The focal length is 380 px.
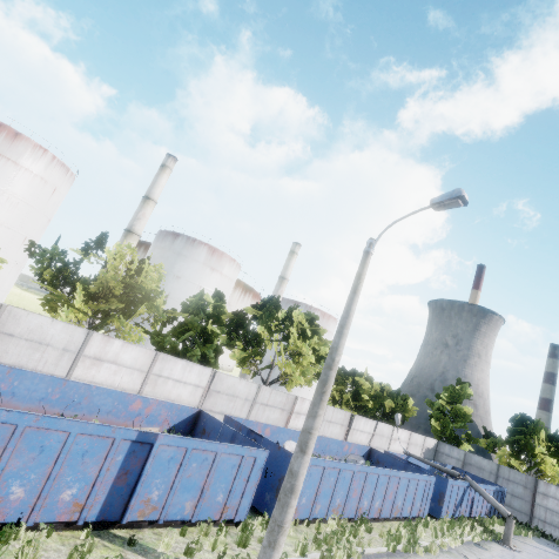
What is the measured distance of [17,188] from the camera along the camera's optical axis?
126ft

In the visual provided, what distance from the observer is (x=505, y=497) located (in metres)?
27.8

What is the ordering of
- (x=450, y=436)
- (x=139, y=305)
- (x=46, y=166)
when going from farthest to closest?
1. (x=46, y=166)
2. (x=450, y=436)
3. (x=139, y=305)

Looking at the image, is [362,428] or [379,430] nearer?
[362,428]

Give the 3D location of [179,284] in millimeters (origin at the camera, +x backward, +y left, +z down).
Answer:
(-50420, 12790, 731)

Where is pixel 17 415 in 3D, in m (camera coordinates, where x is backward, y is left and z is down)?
(-7.87, 5.08, 2.66)

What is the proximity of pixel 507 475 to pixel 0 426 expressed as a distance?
118 feet

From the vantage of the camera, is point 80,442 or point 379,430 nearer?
point 80,442

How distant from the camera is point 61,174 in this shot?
42.3 metres

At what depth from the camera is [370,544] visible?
13.6 meters

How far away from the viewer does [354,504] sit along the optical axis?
15318mm

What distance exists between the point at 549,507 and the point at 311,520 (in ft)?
84.2

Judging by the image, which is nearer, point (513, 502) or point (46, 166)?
point (513, 502)

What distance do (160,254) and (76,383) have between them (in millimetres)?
41091

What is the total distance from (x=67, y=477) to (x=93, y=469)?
1.63ft

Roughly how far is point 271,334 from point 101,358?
1127cm

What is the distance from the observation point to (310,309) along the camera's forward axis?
219 feet

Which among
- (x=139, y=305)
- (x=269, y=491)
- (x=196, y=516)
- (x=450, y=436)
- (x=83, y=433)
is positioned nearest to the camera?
(x=83, y=433)

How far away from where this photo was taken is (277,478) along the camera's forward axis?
13005 millimetres

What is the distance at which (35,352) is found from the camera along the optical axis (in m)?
14.2

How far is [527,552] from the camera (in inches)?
809

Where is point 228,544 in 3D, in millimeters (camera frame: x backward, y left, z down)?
(-10455, 1323, 7204)

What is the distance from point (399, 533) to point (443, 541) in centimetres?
332
